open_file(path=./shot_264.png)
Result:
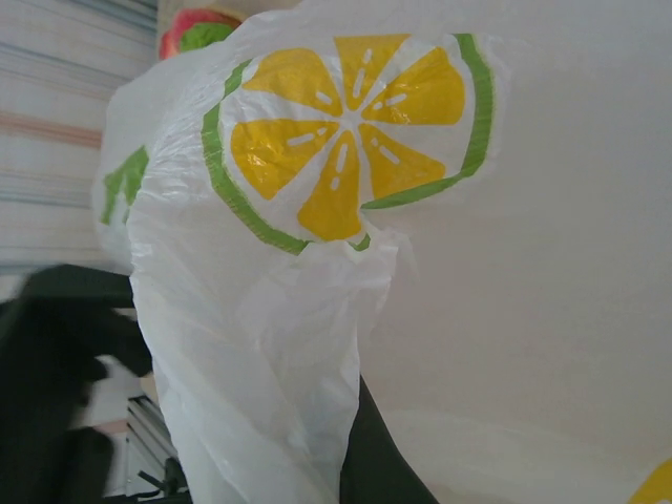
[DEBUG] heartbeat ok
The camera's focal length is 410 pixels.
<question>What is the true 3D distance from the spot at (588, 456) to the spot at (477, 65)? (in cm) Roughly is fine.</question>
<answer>I'd say 22 centimeters.</answer>
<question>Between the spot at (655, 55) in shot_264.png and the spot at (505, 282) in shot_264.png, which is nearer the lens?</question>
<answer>The closer one is the spot at (655, 55) in shot_264.png.</answer>
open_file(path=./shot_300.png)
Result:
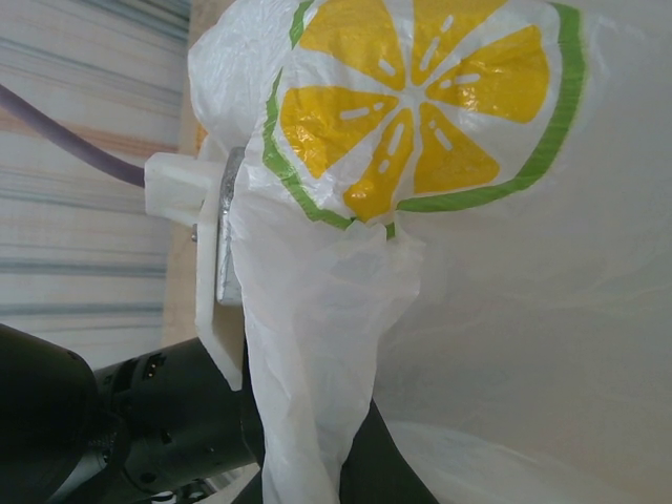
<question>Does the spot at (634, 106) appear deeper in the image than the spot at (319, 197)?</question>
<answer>yes</answer>
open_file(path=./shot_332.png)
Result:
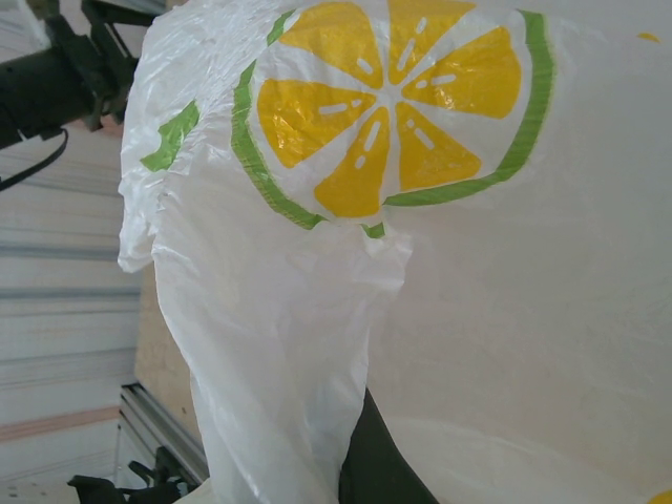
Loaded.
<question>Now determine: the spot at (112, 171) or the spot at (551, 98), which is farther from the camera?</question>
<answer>Farther: the spot at (112, 171)</answer>
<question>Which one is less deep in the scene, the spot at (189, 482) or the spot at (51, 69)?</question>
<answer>The spot at (51, 69) is closer to the camera.</answer>
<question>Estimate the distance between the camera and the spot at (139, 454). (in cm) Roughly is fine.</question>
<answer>I'd say 69 centimeters.</answer>
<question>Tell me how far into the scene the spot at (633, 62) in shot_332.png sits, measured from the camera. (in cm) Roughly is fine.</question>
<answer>Maybe 20 centimeters.</answer>
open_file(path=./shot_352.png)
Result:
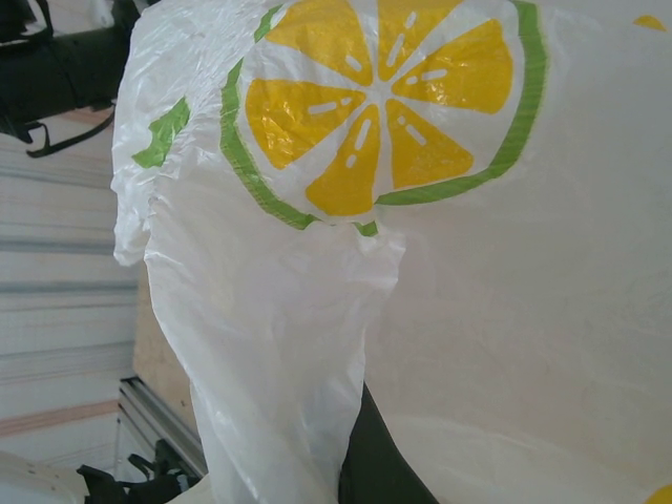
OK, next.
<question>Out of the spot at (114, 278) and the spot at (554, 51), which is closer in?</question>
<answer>Pretty sure it's the spot at (554, 51).</answer>
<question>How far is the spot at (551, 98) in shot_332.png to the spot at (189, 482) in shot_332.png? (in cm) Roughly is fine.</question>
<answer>roughly 58 centimeters</answer>
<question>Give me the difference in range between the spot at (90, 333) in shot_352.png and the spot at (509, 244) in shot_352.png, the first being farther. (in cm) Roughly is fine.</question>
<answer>48 centimeters behind.</answer>
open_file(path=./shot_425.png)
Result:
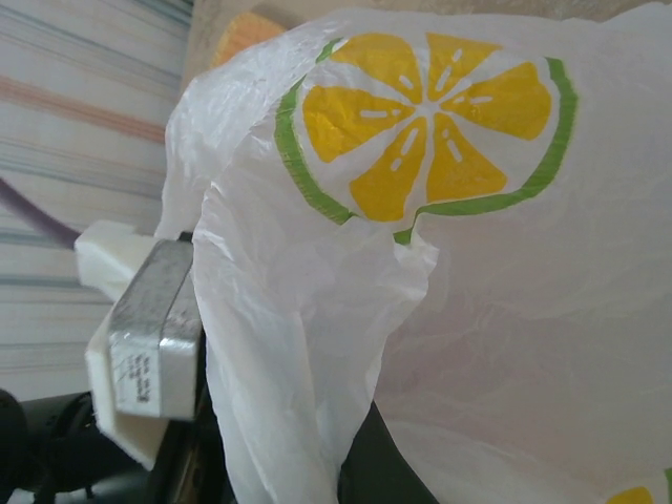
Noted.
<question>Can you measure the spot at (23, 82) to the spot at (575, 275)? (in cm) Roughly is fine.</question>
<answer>Close to 79 centimeters.</answer>
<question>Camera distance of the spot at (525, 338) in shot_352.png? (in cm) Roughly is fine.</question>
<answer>Roughly 24 centimeters.</answer>
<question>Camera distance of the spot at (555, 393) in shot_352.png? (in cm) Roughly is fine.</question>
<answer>It's about 23 centimeters away.</answer>
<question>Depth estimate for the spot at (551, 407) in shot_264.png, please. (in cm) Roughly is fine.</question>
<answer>Approximately 22 centimeters.</answer>
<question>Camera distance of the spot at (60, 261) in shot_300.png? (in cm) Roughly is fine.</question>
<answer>Roughly 68 centimeters from the viewpoint.</answer>
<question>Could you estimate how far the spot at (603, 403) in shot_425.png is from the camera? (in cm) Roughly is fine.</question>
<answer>22 centimeters, roughly.</answer>
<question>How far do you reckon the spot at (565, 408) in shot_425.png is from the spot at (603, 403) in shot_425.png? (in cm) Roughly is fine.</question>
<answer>approx 2 centimeters</answer>
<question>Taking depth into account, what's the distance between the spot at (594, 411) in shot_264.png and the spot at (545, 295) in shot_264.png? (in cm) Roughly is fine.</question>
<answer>Looks like 6 centimeters.</answer>
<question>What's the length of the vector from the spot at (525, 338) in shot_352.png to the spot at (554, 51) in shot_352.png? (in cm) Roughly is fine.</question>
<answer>They're about 16 centimeters apart.</answer>
